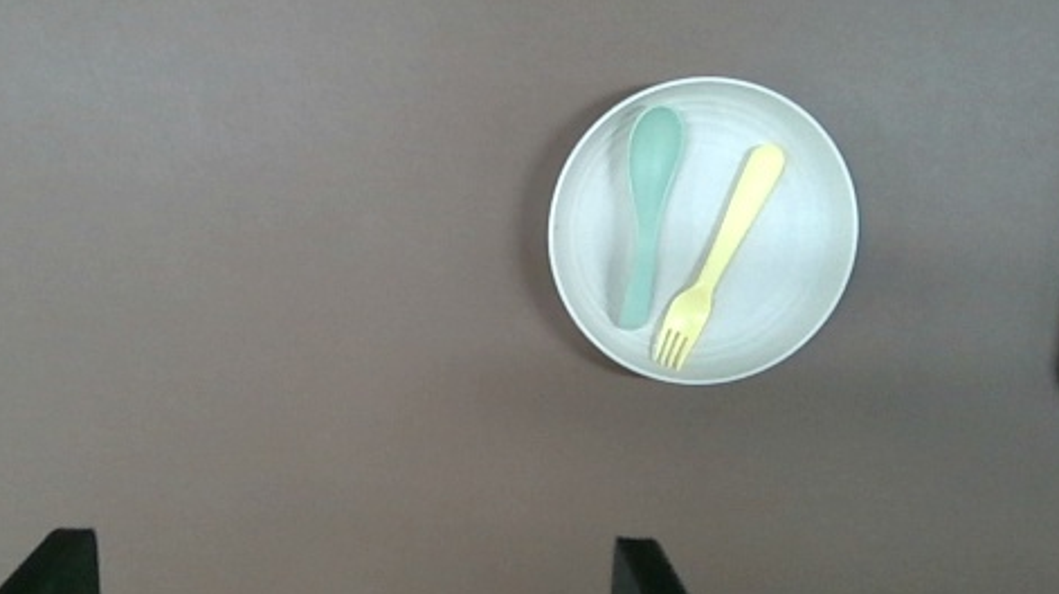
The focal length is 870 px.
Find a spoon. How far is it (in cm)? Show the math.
Location: (657, 140)
Edges: (645, 321), (658, 106)
Apparent span = √((658 - 645)² + (321 - 106)²) = 215 px
True span ≈ 14.3 cm
Distance = focal length · true span / apparent span = 870 · 14.3 / 215 = 57.9 cm
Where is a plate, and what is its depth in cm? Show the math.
Location: (781, 286)
Edges: (549, 230), (857, 230)
Apparent span = 857 - 549 = 308 px
True span ≈ 19.9 cm
Distance = focal length · true span / apparent span = 870 · 19.9 / 308 = 56.2 cm
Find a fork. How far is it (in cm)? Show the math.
Location: (686, 316)
Edges: (663, 362), (773, 145)
Apparent span = √((773 - 663)² + (362 - 145)²) = 243 px
True span ≈ 16.0 cm
Distance = focal length · true span / apparent span = 870 · 16.0 / 243 = 57.3 cm
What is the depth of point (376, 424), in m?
0.604
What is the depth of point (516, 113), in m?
0.580
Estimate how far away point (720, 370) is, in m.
0.578
